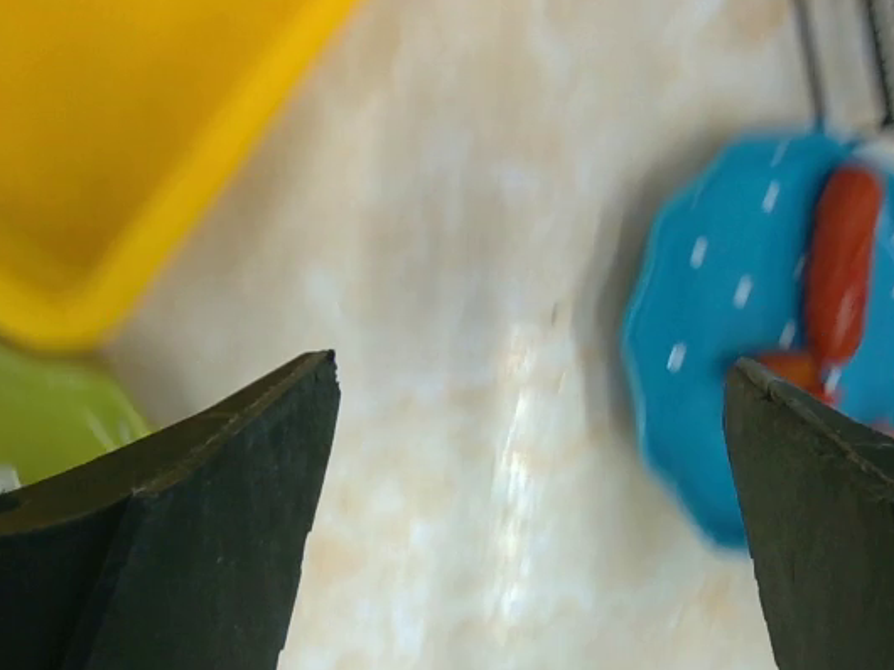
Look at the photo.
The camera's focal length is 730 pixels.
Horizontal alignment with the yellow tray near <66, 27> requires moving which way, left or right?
Left
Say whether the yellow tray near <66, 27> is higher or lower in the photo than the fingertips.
Higher
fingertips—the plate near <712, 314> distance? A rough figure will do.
193 millimeters
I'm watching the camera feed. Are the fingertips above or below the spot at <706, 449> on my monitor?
Above
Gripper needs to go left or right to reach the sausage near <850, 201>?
Right
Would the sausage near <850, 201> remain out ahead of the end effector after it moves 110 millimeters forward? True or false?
True
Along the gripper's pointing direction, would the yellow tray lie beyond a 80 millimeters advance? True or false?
True
